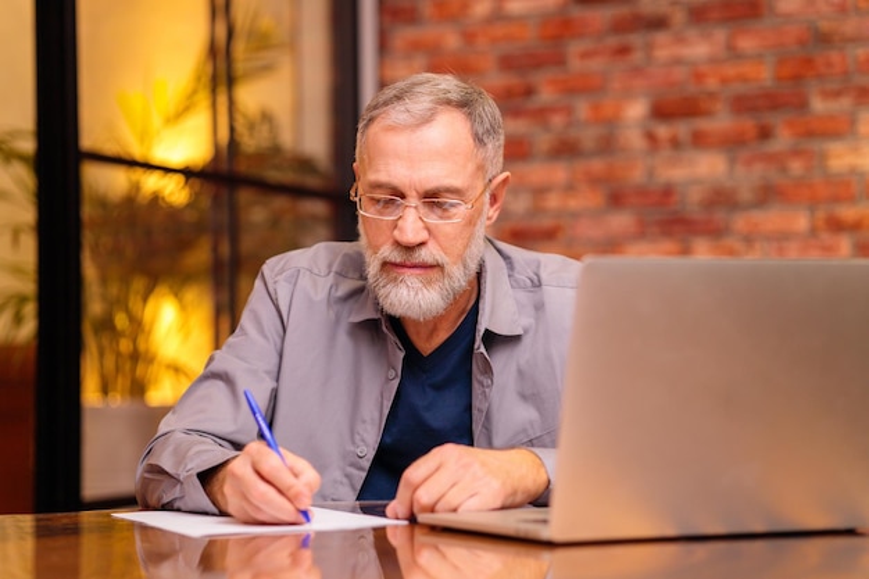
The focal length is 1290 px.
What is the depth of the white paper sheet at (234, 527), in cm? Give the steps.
Edge pixels: (141, 523), (397, 520)
Actual size: about 30.2 cm
Size in the image = sqrt((397 - 141)^2 + (523 - 520)^2) = 256 px
Distance from the camera = focal length * actual size / size in the image = 1290 * 30.2 / 256 = 152.2 cm
